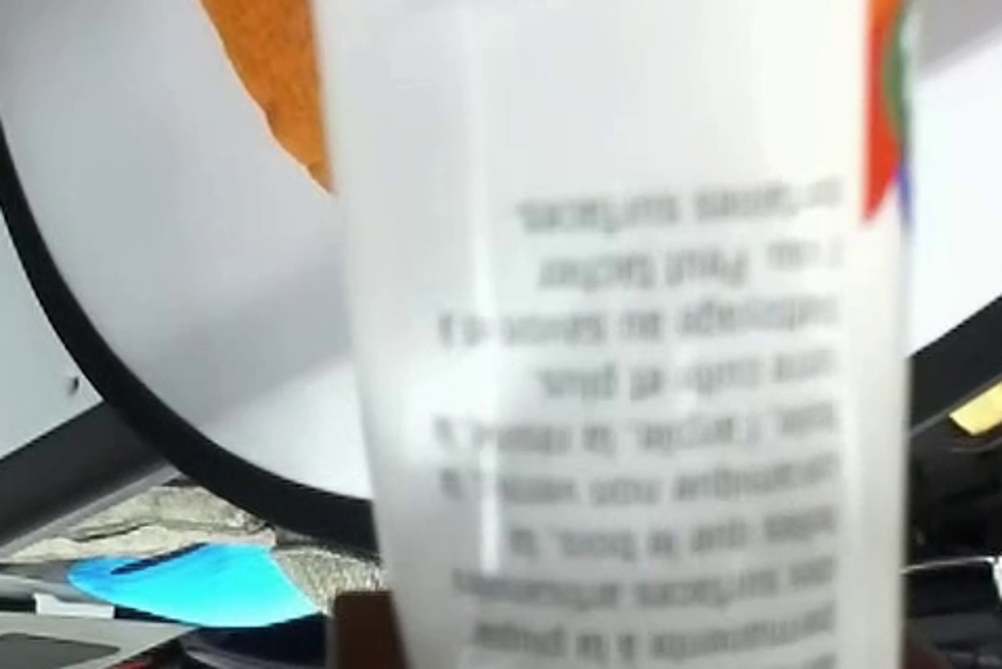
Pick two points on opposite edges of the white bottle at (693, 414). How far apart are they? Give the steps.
Physical size ≈ 4.5 cm
Edge pixels: (366, 406), (907, 420)
Size in the image = √((907 - 366)² + (420 - 406)²) = 541 px
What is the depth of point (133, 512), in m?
1.169
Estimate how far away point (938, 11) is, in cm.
62.9
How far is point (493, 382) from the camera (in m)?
0.122
